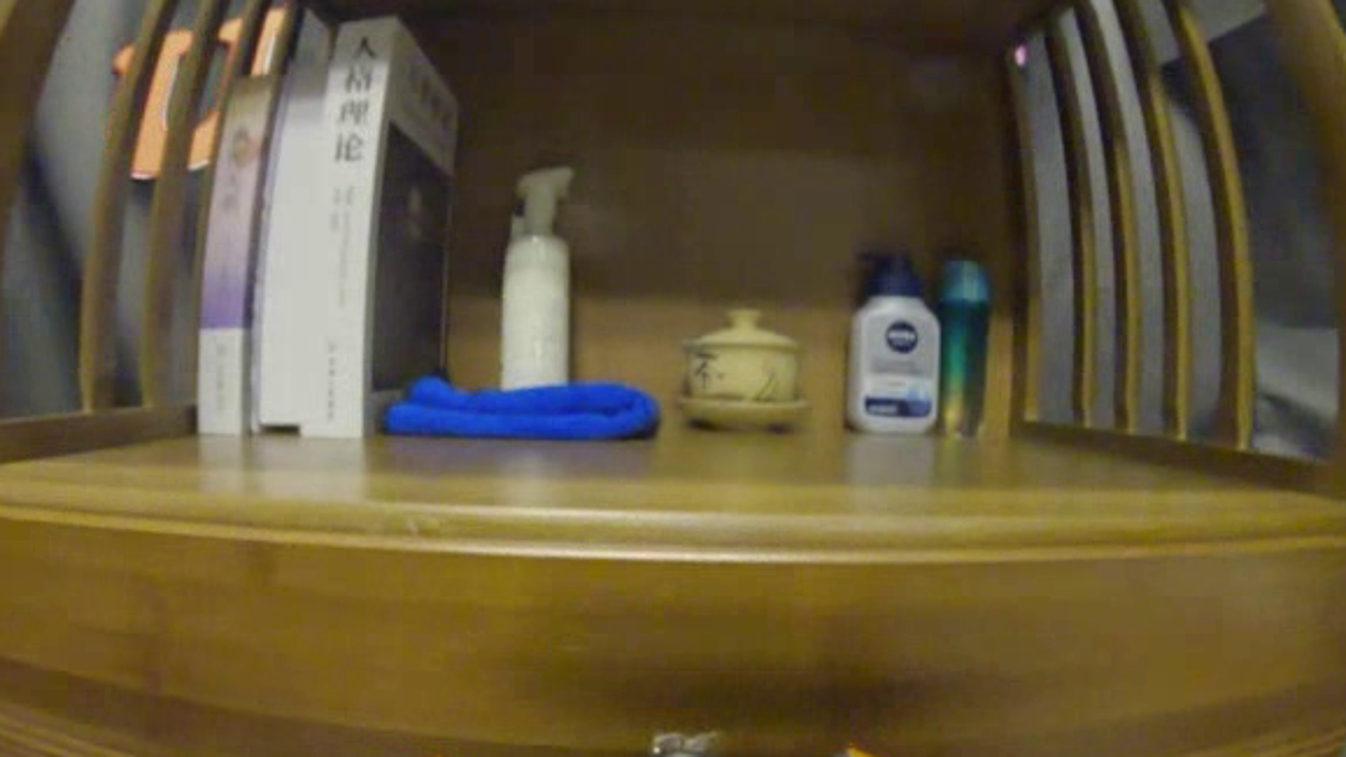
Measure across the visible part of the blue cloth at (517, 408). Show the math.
Real size ≈ 13.5 cm
Edge pixels: (395, 404), (658, 413)
Size in pixels = √((658 - 395)² + (413 - 404)²) = 263 px
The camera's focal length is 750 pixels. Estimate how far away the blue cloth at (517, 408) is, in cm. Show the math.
Distance from the camera = focal length × real size / size in pixels = 750 × 13.5 / 263 = 38.5 cm
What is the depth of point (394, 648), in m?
0.171
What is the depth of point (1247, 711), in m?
0.171
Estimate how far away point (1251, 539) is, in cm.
17.4
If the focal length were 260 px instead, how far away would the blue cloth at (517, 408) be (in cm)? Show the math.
Distance from the camera = focal length × real size / size in pixels = 260 × 13.5 / 263 = 13.3 cm
